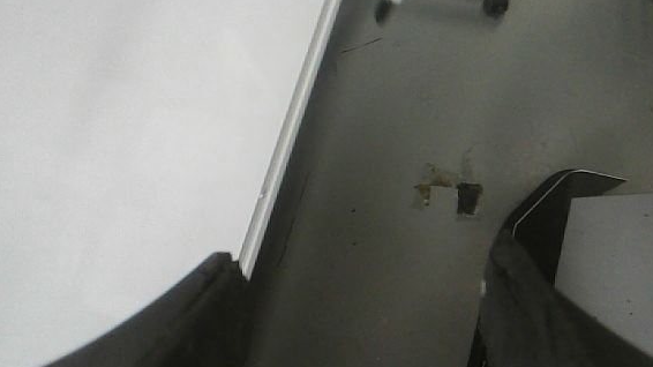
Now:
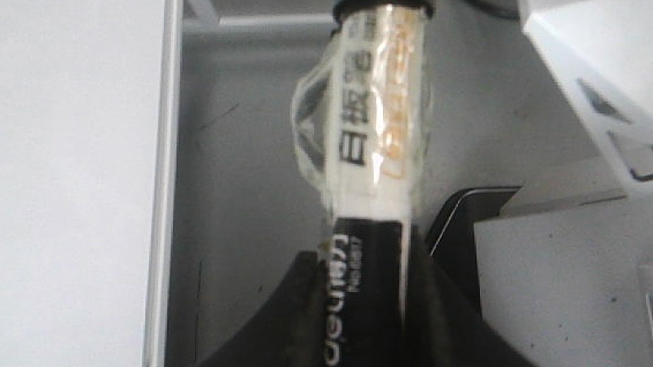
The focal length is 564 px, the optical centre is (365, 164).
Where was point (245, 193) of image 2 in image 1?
[365, 117]
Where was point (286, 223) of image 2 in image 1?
[395, 154]
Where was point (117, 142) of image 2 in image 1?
[289, 0]
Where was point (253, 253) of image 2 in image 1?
[358, 172]
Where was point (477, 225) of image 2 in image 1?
[575, 200]
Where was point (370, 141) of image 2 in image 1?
moved
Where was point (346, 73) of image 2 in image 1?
moved
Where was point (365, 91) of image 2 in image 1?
moved
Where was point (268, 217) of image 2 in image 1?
[380, 144]
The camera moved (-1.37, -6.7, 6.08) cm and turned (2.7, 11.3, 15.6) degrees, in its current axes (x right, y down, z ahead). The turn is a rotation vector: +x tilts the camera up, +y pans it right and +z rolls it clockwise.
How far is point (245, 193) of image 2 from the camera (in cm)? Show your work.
Match in image 1: (365, 117)
Lens distortion: small
Corrected for the turn = (365, 117) rotated by (-2.7, -11.3, -15.6) degrees = (244, 160)
Shift in y = 160 - 193 = -33 px
Pixels from centre = 160 - 164 = -4 px
Depth = (focal length * move down - pixels from centre * move ahead) / shift = (564 * (-6.7) - (-4) * 6.08) / (-33) = (-3778.8 - (-24.32)) / (-33) = -3754.48 / (-33) = 113.8 cm
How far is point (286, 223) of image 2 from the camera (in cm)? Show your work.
Match in image 1: (395, 154)
Lens distortion: small
Corrected for the turn = (395, 154) rotated by (-2.7, -11.3, -15.6) degrees = (284, 188)
Shift in y = 188 - 223 = -35 px
Pixels from centre = 188 - 164 = 24 px
Depth = (focal length * move down - pixels from centre * move ahead) / shift = (564 * (-6.7) - 24 * 6.08) / (-35) = (-3778.8 - 145.92) / (-35) = -3924.72 / (-35) = 112.1 cm
